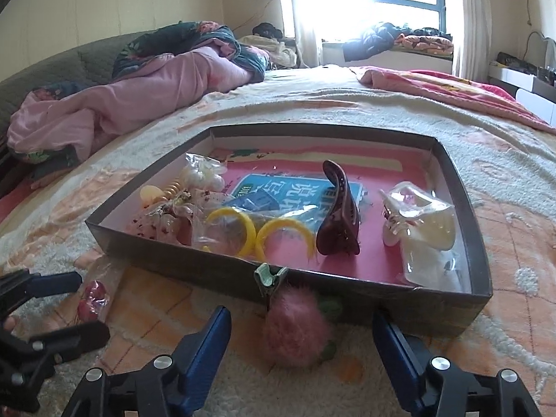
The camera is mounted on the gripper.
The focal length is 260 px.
Does the fluffy pink pom-pom clip at 298,331 fit in 7 cm of space side to side?
A. Yes B. No
A. Yes
i need the depth for the fluffy pink pom-pom clip at 298,331
A. 6.4 cm B. 10.1 cm
B. 10.1 cm
